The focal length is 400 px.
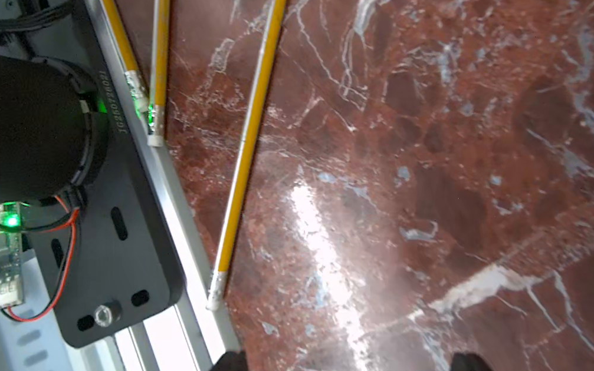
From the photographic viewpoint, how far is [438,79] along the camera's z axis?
0.160 metres

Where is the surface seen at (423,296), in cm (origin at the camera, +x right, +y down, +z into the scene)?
(5.6, 4.4, 17.2)

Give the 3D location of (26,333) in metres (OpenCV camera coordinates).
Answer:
(-0.144, 0.073, 0.247)

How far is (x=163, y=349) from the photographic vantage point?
0.219 meters

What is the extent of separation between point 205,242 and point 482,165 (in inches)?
5.30

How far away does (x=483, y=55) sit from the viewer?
0.153 metres

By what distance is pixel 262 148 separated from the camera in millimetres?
192

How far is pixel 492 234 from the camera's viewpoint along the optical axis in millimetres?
159

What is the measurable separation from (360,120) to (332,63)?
2.8 centimetres

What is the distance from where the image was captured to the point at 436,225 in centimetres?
16.7

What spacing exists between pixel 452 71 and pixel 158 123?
0.142 m

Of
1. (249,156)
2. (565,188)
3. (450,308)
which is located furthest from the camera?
(249,156)

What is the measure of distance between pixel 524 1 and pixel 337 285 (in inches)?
5.48

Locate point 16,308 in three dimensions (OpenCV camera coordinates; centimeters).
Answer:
(-15.1, 6.1, 24.7)

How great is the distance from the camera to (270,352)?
0.656 ft

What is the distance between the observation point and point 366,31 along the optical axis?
0.556 feet

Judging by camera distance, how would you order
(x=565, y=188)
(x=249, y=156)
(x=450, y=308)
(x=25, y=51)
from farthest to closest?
(x=25, y=51), (x=249, y=156), (x=450, y=308), (x=565, y=188)

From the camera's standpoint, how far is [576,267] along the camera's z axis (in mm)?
149

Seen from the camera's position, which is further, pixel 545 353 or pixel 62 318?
pixel 62 318

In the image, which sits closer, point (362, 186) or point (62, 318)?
point (362, 186)

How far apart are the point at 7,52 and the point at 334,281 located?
0.202 meters

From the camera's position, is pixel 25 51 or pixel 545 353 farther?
pixel 25 51

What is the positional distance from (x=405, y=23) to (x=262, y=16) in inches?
2.68
